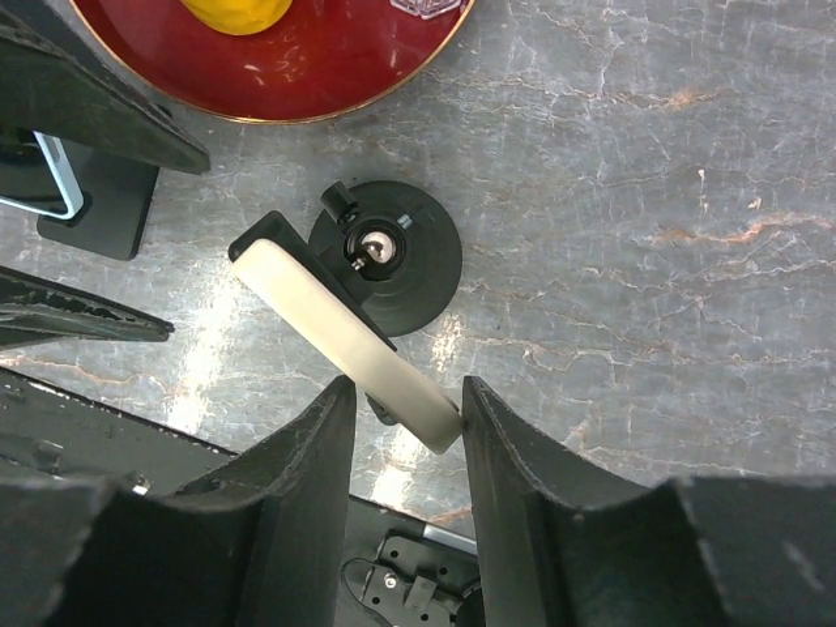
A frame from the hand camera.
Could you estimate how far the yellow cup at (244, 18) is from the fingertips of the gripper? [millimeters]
302 mm

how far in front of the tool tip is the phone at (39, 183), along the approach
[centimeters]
14.9 cm

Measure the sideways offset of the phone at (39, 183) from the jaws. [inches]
left by 7.8 in

